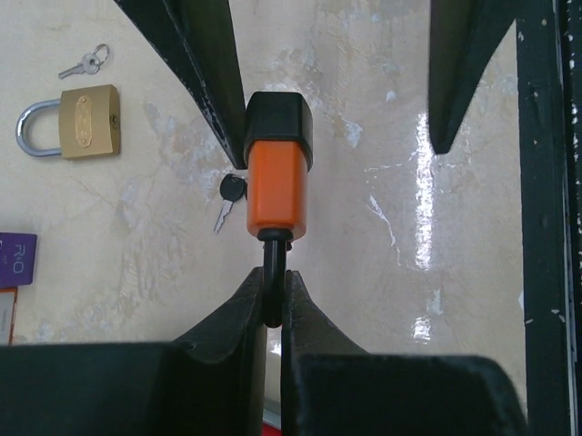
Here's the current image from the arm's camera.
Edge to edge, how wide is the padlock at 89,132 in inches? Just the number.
2.6
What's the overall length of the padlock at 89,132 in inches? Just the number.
4.0
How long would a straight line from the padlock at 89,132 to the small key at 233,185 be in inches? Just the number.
5.6
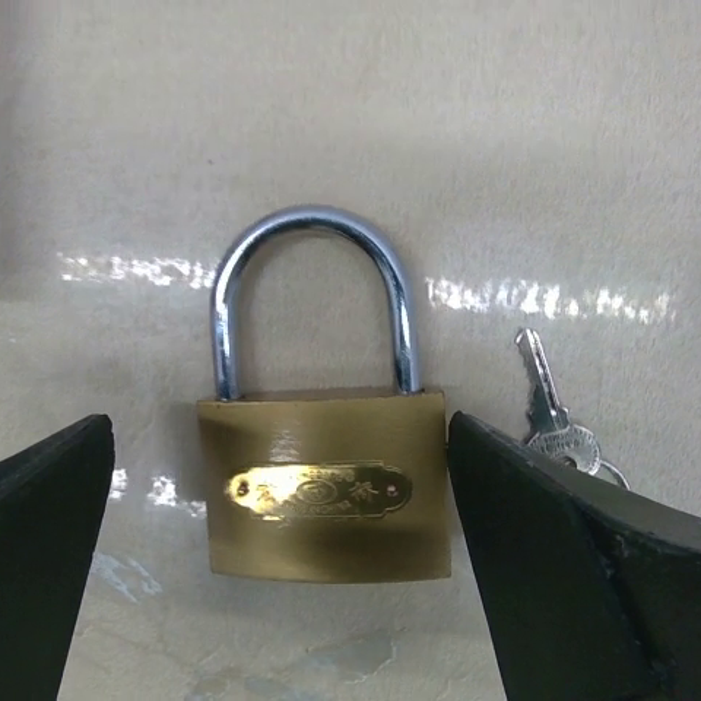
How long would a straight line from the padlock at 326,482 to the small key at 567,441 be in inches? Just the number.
2.7
